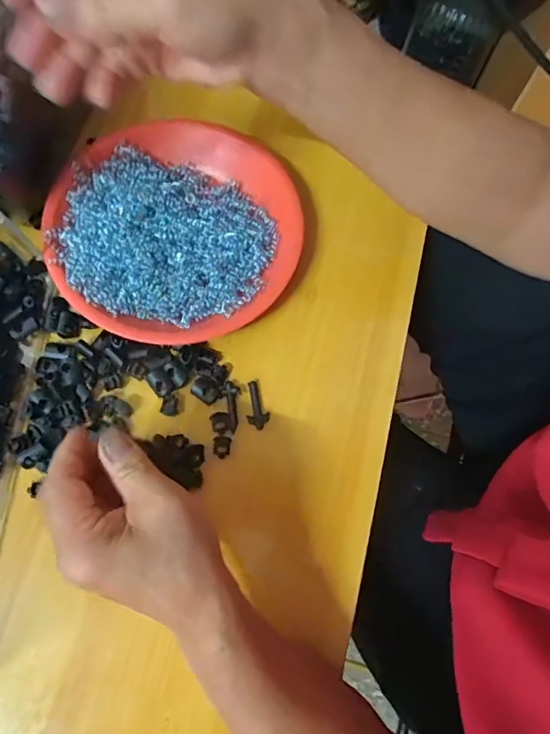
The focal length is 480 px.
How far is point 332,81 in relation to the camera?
0.806 ft

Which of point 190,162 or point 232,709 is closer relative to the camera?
point 232,709

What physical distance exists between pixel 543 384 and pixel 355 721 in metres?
0.306

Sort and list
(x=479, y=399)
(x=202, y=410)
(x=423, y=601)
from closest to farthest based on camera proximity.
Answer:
(x=202, y=410) < (x=423, y=601) < (x=479, y=399)

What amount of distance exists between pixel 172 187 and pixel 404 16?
3.344 ft

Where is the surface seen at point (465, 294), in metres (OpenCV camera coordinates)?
(0.172, -0.065, 0.430)

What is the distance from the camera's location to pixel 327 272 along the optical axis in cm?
48.9

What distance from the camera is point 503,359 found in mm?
433

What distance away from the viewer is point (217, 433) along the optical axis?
343 millimetres

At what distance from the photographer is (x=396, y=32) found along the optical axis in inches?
43.83

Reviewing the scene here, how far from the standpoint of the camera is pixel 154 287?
1.164 ft

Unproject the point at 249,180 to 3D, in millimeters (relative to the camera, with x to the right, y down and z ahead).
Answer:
(-21, -156, 397)

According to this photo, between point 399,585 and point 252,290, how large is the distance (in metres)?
0.276

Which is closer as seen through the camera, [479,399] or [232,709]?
[232,709]

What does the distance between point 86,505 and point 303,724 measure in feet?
0.525

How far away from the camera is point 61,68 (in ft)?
0.795

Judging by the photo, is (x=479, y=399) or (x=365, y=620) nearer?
(x=365, y=620)

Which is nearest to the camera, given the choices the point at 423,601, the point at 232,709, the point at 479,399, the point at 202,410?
the point at 232,709

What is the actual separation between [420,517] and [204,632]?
0.237 meters

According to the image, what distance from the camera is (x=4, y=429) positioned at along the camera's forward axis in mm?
326

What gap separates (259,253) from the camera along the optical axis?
37.1 cm

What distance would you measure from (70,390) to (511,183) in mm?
324

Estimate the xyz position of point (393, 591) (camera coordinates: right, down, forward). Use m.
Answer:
(0.101, 0.191, 0.404)
